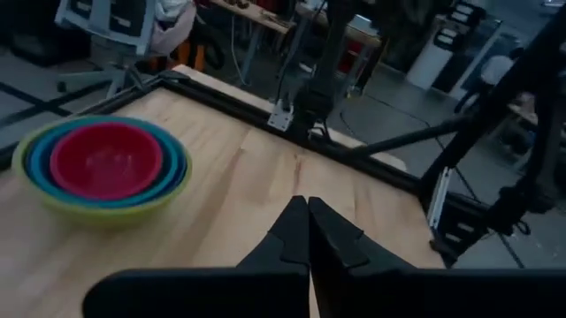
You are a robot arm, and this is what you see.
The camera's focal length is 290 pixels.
Q1. nearer the camera? point [467, 229] or point [161, 139]
(A) point [467, 229] (B) point [161, 139]
A1. B

Q2. nearer the camera? point [199, 136] or point [52, 40]
(A) point [52, 40] (B) point [199, 136]
A2. B

Q3. nearer the camera? point [340, 231] or point [325, 101]
(A) point [340, 231] (B) point [325, 101]
A3. A

Q4. I'd like the distance from the camera to point [133, 154].
(A) 0.271m (B) 0.396m
A4. B

Q5. distance point [325, 101] and point [133, 154]
(A) 0.433m (B) 3.544m (C) 0.873m (D) 1.759m
A5. A

